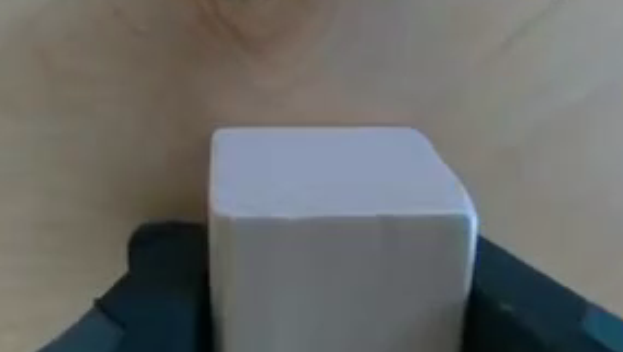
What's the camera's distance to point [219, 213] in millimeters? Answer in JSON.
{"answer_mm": 74}
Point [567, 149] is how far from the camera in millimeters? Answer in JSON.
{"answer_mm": 106}
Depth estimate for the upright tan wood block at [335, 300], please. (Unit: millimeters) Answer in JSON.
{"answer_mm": 78}
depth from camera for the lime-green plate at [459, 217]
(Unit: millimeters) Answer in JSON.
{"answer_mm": null}
